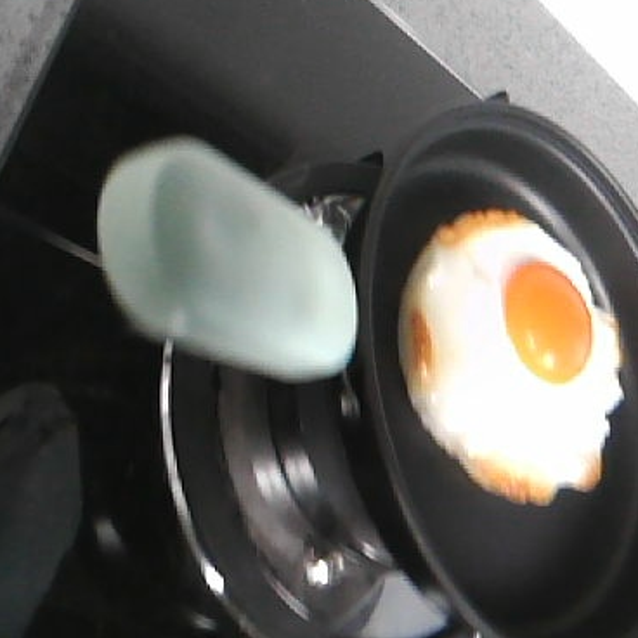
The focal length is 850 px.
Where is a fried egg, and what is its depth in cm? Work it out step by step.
Location: (508, 345)
Opposite edges: (504, 211), (515, 499)
Apparent span = sqrt((515 - 504)**2 + (499 - 211)**2) = 288 px
True span ~ 9.3 cm
Distance from the camera = focal length * true span / apparent span = 850 * 9.3 / 288 = 27.4 cm
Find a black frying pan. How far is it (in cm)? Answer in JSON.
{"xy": [569, 588], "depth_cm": 25.6}
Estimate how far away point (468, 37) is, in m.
0.427
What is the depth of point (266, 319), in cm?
14.6
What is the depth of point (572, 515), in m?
0.271
